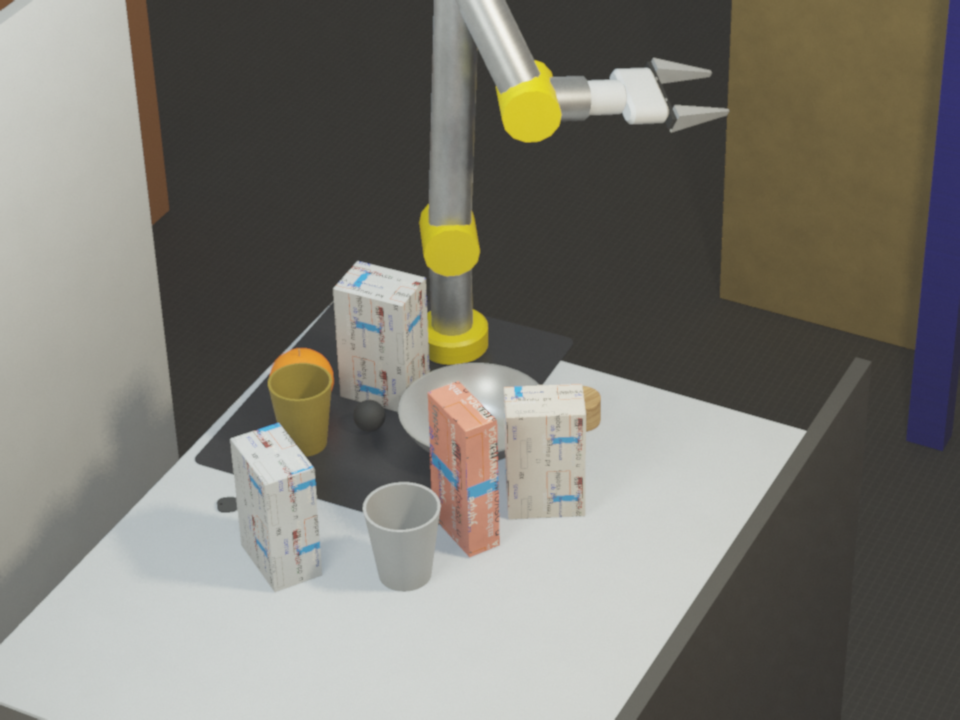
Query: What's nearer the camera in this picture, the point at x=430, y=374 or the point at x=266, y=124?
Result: the point at x=430, y=374
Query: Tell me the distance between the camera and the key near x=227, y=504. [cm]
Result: 303 cm
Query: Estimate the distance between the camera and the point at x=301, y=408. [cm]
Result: 305 cm
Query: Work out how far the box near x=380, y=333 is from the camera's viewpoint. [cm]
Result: 311 cm
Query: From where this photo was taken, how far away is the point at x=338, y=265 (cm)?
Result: 482 cm
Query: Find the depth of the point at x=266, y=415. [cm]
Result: 318 cm
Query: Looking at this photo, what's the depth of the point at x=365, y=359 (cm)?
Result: 315 cm
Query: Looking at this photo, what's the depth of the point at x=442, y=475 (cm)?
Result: 294 cm
